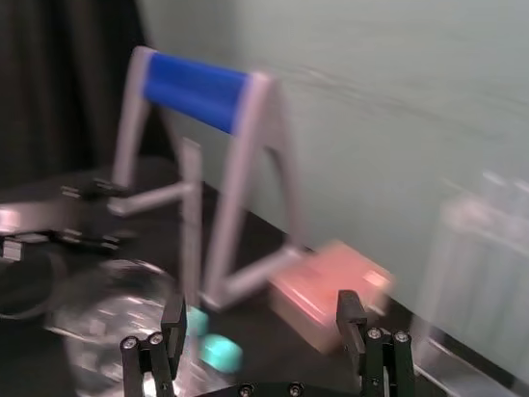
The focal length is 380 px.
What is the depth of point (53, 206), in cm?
44.4
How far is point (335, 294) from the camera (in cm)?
41.3
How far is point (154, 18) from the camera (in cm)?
133.5
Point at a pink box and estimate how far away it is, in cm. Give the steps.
Position in the image: (304, 290)
Opposite edges: (288, 323), (373, 263)
Size in pixels = sqrt((373 - 288)^2 + (323 - 263)^2) = 104 px
Physical size ≈ 12.5 cm
Depth = focal length * physical size / size in pixels = 380 * 12.5 / 104 = 45.7 cm
